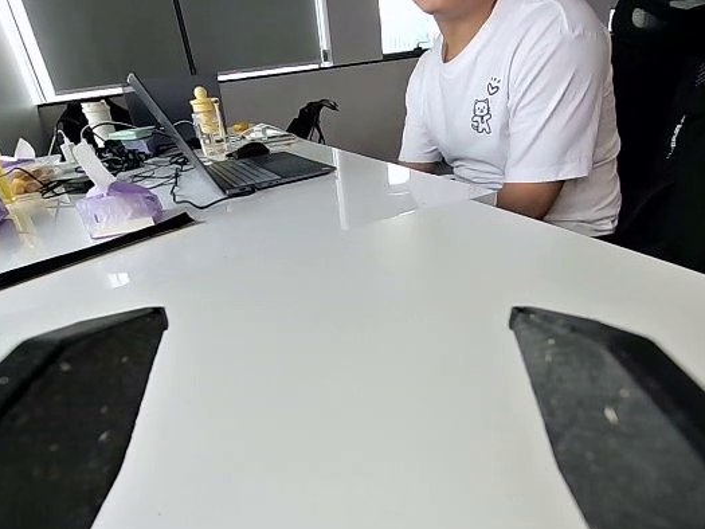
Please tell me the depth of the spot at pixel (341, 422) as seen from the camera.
Estimated at 0.243 meters.
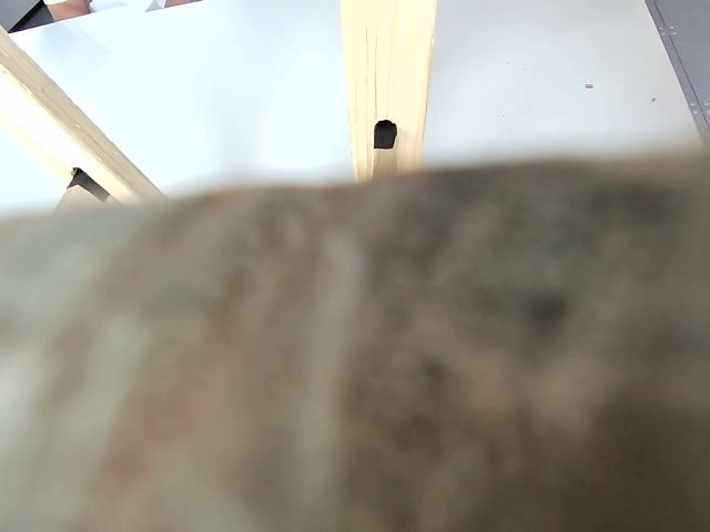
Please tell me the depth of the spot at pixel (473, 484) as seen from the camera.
Estimated at 0.062 meters.
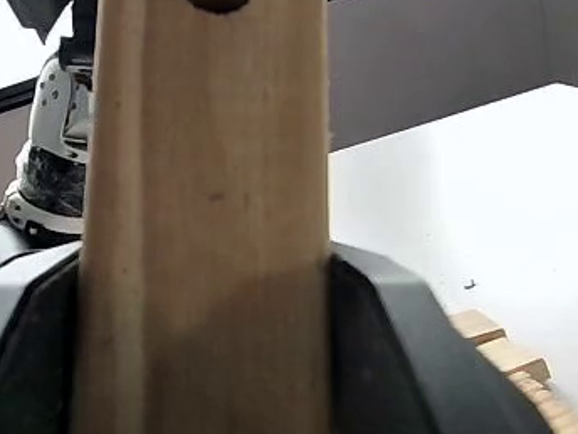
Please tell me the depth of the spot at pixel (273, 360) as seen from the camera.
Estimated at 0.083 meters.
